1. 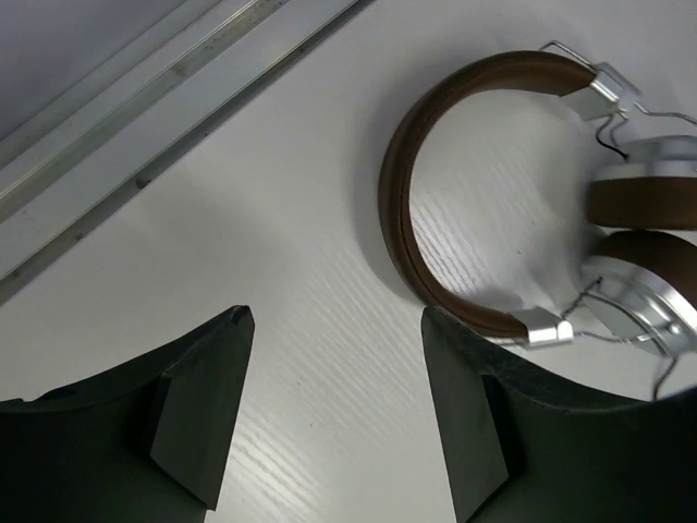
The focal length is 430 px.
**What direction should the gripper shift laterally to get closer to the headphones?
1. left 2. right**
2

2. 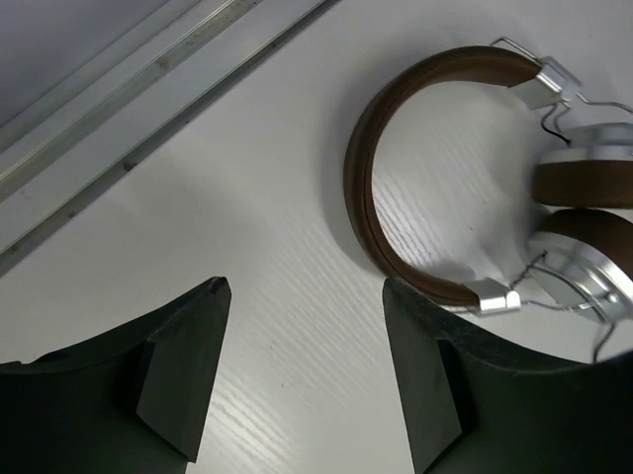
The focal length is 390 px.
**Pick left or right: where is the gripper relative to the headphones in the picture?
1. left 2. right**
1

